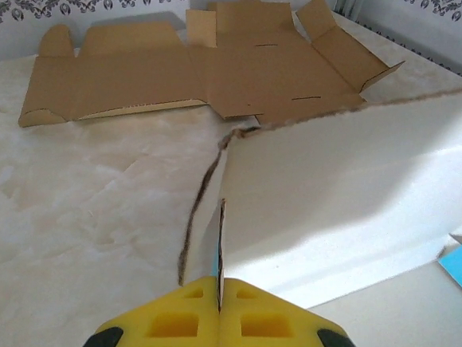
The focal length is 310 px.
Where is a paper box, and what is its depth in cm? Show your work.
Pixel: (246, 63)
Endpoints: (33, 71), (375, 56)
Apparent size = sqrt((375 - 33)^2 + (71 - 56)^2) = 342 px
Actual size ≈ 44.3 cm
Depth = focal length * actual size / apparent size = 310 * 44.3 / 342 = 40.2 cm
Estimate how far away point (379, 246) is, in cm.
17.9
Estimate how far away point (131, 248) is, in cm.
23.7
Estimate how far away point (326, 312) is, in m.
0.213
